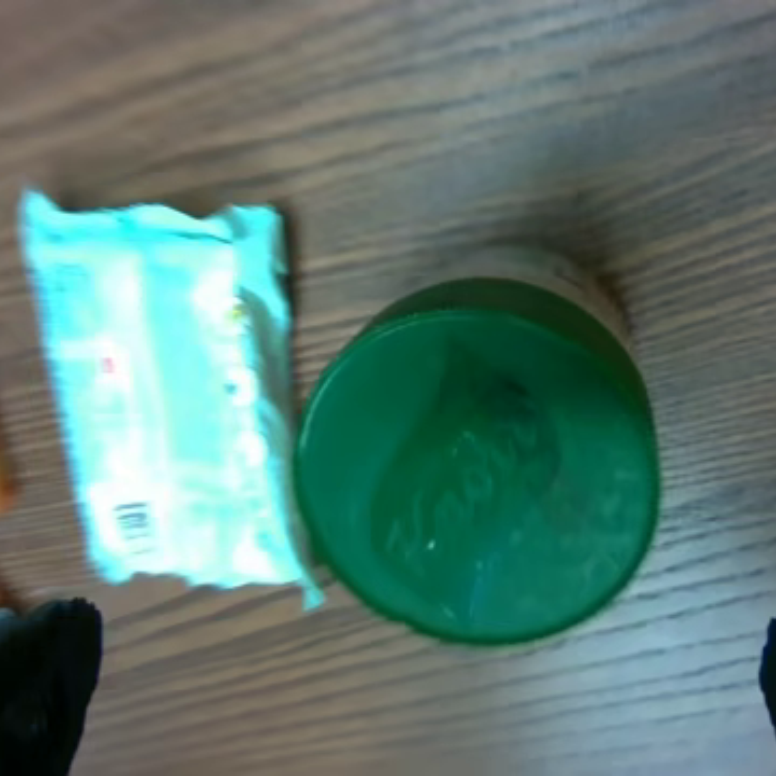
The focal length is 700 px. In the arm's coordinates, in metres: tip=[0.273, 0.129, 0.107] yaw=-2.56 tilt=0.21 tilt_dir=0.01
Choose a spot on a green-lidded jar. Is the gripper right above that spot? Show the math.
Green-lidded jar: pixel (479, 462)
Where the gripper would land: (463, 532)
Error right in the image ≈ 0.003 m
Error up in the image ≈ 0.014 m
Image right, in the arm's axes = (cos(yaw), sin(yaw)) = (cos(-2.56), sin(-2.56)) = (-0.836, -0.549)
Image up, in the arm's axes = (-sin(yaw), cos(yaw)) = (0.549, -0.836)
Move = error right · image right + error up · image up = 0.003 · (-0.836, -0.549) + 0.014 · (0.549, -0.836) = (0.005, -0.013) m
Goal = tip + move = (0.273, 0.129) + (0.005, -0.013) = (0.278, 0.116) m
Length of the move = √(0.005² + (-0.013)²) = 0.014 m
Lined up (within 0.02 m)? 0.014 < 0.02, so yes
